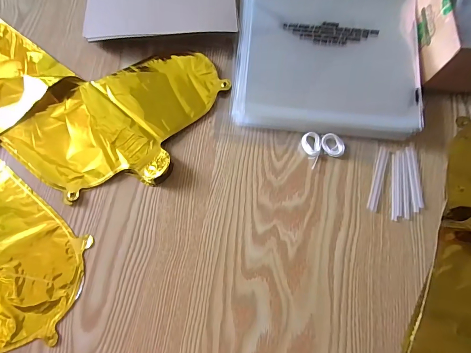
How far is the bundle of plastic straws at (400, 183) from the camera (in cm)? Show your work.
Endpoints: (395, 149), (395, 221)
Actual span ≈ 8.2 cm
Span in pixels = 221 - 149 = 72 px
Focal length ≈ 300 px
Distance from the camera = focal length * actual span / span in pixels = 300 * 8.2 / 72 = 34.2 cm
